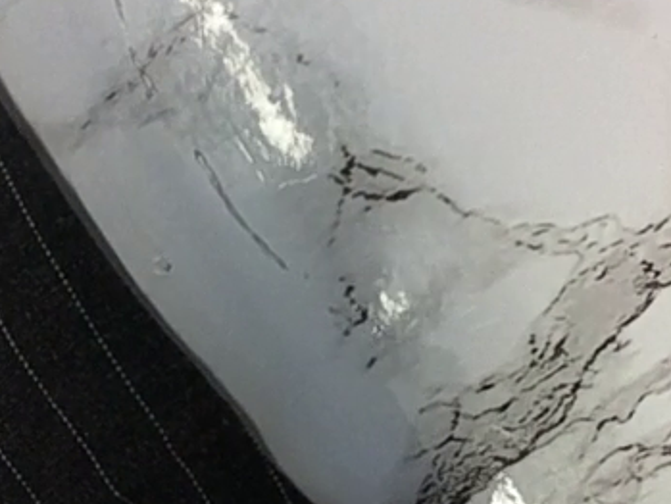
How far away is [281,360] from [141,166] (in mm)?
37

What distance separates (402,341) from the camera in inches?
3.91

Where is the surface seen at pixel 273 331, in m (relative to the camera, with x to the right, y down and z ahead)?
(-0.009, 0.012, 0.099)

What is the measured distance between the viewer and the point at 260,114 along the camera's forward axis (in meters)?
0.097

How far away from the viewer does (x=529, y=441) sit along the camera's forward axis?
0.329 feet

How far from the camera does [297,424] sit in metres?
0.100

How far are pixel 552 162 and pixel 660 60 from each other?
2.8 centimetres

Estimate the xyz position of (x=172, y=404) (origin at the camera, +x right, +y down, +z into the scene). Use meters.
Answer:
(-0.025, 0.023, 0.095)

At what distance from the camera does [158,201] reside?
9.8cm

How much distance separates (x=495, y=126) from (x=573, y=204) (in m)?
0.018

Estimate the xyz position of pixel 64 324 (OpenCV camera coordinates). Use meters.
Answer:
(-0.040, 0.011, 0.091)

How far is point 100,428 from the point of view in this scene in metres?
0.091

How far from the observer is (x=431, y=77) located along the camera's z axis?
97 millimetres

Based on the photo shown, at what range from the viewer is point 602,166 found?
0.323 feet

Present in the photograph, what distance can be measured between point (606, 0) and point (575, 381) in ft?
0.211

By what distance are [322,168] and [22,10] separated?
5.8 centimetres

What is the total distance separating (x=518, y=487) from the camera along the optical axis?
10.1 cm
